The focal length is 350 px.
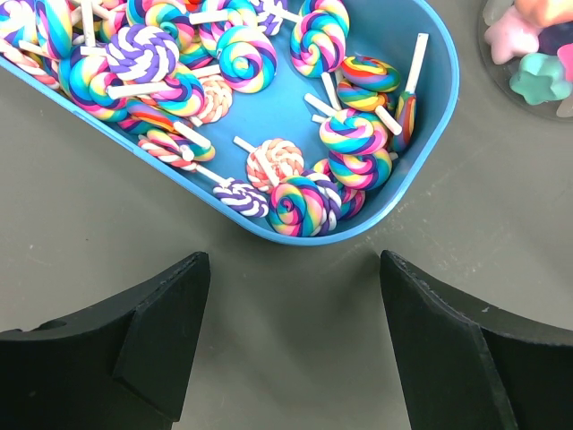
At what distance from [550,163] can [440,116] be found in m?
0.10

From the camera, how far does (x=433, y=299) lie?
0.09 meters

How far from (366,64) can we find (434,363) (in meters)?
0.14

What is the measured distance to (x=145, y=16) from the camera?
6.28 inches

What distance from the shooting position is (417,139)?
0.526 ft

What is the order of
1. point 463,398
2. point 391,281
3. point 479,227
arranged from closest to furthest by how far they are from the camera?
1. point 463,398
2. point 391,281
3. point 479,227

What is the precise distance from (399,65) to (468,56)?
0.06 meters

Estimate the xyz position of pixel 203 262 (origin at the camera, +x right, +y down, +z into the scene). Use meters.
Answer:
(-0.035, 0.019, 0.140)

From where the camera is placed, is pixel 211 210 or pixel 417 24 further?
pixel 211 210

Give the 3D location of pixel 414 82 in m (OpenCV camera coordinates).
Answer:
(0.056, -0.060, 0.158)

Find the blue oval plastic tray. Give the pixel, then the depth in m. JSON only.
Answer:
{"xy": [277, 106], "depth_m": 0.191}

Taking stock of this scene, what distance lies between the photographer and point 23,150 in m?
0.17

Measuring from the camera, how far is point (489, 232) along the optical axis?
0.614ft

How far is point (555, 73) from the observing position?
16.6cm

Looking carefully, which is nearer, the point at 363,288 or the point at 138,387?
the point at 138,387

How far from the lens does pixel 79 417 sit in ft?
0.22

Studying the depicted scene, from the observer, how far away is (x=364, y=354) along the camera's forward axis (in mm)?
177

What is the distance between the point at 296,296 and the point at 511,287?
0.11 meters
